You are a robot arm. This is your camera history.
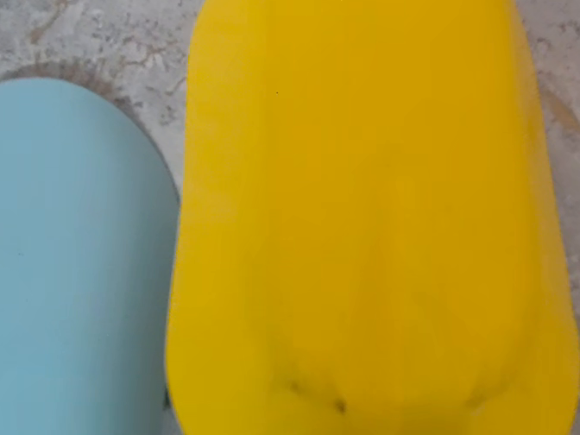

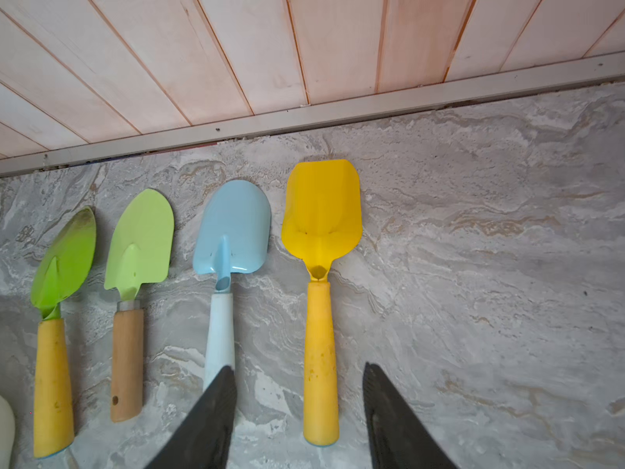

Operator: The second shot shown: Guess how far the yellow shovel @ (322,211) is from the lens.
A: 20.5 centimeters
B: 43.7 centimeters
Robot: A
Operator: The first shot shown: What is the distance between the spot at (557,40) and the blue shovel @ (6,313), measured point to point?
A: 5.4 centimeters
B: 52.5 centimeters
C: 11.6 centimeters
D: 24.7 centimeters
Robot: C
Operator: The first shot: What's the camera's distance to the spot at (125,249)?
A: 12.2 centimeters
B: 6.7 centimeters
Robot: A
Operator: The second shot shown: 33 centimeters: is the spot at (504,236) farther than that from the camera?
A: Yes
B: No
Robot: B
